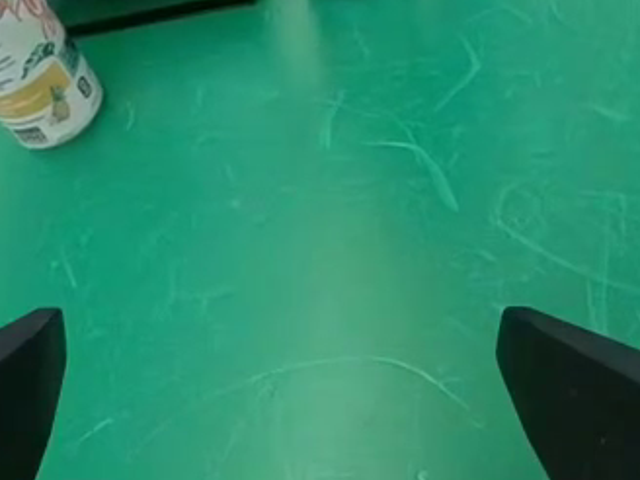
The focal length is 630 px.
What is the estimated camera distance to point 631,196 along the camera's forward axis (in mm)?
254

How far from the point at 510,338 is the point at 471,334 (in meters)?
0.129

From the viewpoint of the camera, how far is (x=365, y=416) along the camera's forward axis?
0.743 ft

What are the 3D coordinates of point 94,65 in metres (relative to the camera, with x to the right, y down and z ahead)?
(-0.133, -0.103, 0.355)

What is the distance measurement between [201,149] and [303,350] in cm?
11.9

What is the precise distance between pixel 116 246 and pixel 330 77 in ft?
0.438

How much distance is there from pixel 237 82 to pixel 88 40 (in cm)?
11.5

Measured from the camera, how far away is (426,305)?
9.64 inches

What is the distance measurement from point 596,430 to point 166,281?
0.209 m

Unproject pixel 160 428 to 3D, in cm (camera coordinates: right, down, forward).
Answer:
(-6.1, 7.2, 23.6)

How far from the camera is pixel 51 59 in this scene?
0.944ft

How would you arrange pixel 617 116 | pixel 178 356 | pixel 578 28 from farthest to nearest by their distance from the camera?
pixel 578 28, pixel 617 116, pixel 178 356

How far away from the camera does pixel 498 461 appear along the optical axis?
0.698ft

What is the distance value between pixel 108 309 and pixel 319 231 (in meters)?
0.099

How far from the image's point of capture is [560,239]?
0.821 ft

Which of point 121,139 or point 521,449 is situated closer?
point 521,449

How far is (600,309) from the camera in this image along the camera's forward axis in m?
0.234

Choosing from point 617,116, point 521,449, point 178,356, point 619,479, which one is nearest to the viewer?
point 619,479

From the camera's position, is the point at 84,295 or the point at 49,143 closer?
the point at 84,295

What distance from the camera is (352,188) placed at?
279mm

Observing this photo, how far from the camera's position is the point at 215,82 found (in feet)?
1.076

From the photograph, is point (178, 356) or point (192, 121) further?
point (192, 121)

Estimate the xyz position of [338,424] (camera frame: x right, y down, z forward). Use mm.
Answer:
(5, 65, 227)
